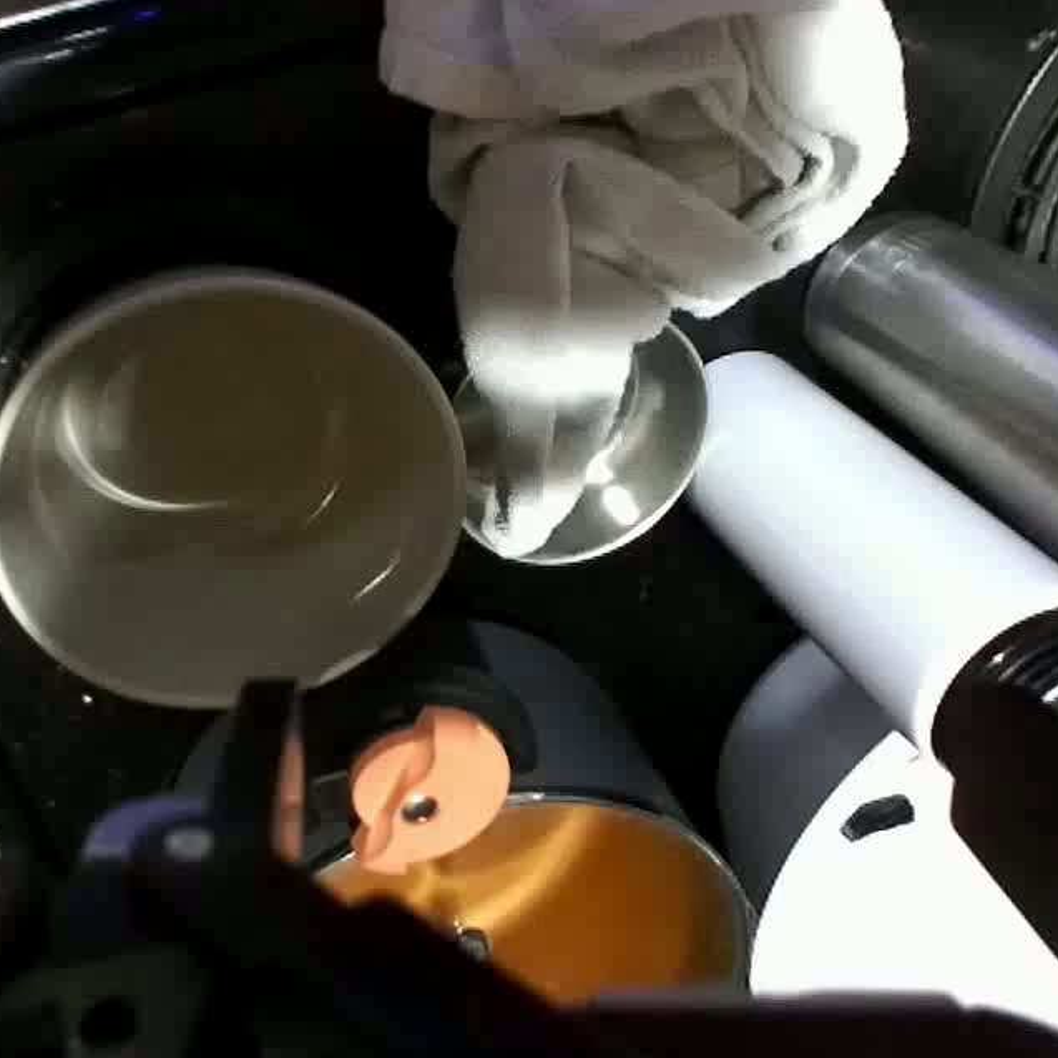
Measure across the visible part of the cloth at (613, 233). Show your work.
Physical size ≈ 14.5 cm
Edge pixels: (453, 270), (892, 170)
Size in pixels = sqrt((892 - 453)^2 + (270 - 170)^2) = 450 px
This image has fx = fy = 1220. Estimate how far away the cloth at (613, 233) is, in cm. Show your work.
Depth = focal length * physical size / size in pixels = 1220 * 14.5 / 450 = 39.3 cm
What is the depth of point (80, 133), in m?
0.402
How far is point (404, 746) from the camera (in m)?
0.373
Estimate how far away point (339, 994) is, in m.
0.088
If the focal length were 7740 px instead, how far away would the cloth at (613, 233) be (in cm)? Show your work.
Depth = focal length * physical size / size in pixels = 7740 * 14.5 / 450 = 249.4 cm
